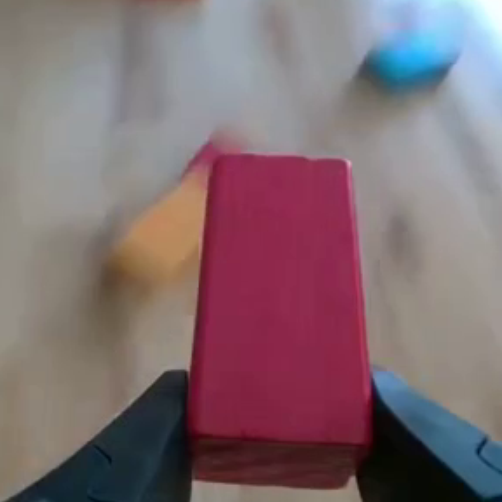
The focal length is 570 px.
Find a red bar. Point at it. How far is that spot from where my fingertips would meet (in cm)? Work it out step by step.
Where the fingertips would meet: pixel (280, 393), depth ≈ 10.9 cm
Red bar: pixel (279, 380), depth ≈ 8.7 cm
Ahead = object depth − fingertip depth = 8.7 − 10.9 = -2.2 cm
Right of the fingertips ≈ -0.2 cm
Down from the fingertips ≈ -0.6 cm
Distance = √(ahead² + right² + down²) = √((-2.2)² + (-0.2)² + (-0.6)²) = 2.3 cm
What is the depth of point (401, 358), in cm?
27.2
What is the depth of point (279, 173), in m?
0.108
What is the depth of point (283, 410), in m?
0.085
